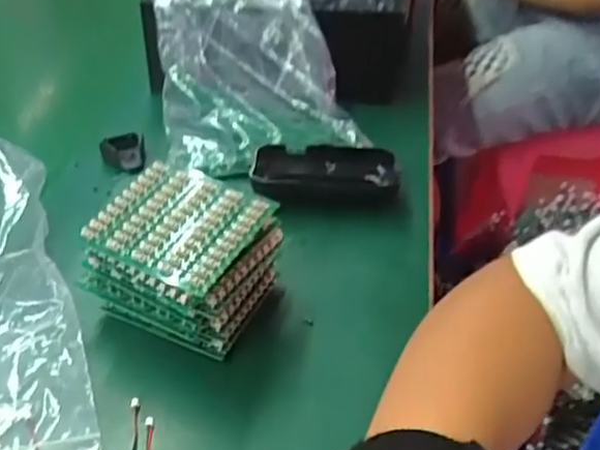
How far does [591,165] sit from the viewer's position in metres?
1.294

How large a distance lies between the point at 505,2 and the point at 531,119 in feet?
0.788

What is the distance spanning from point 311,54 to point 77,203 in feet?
0.771

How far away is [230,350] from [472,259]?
0.658 metres

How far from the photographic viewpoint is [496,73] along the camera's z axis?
1.066 meters

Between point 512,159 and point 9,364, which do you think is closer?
point 9,364

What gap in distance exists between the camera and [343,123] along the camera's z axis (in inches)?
21.83

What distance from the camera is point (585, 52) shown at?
1.082 metres

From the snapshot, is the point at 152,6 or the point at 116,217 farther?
the point at 152,6

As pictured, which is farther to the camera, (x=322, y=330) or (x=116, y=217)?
(x=322, y=330)

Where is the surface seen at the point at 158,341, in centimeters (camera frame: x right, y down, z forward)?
(-8.6, 7.1, 39.4)

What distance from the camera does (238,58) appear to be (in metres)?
0.573

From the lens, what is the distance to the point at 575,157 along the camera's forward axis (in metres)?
1.271

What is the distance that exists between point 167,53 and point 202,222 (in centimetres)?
27.0

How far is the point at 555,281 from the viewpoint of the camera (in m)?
0.339

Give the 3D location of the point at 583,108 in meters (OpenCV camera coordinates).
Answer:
(0.450, -0.183, 1.110)

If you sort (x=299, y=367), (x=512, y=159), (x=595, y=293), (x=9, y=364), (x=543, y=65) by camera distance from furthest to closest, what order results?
(x=512, y=159)
(x=543, y=65)
(x=299, y=367)
(x=9, y=364)
(x=595, y=293)

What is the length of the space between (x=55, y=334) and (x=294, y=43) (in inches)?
12.67

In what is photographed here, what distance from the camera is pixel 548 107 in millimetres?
1095

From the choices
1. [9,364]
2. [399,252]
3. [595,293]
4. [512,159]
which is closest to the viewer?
[595,293]

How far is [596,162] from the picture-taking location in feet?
4.186

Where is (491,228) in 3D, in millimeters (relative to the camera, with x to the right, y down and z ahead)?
(290, 7, 1032)

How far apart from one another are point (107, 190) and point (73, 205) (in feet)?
0.093
